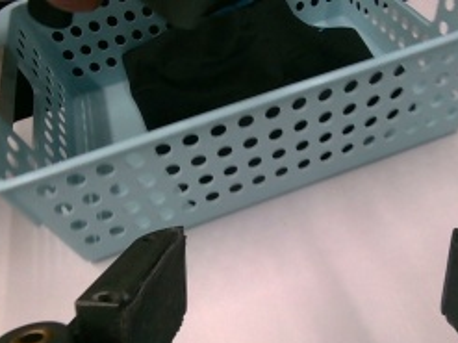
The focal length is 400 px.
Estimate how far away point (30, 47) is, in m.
0.304
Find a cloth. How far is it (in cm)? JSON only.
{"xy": [243, 56], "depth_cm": 32.1}
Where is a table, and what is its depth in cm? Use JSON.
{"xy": [329, 306], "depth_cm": 21.9}
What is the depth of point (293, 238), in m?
0.249
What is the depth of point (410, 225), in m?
0.243
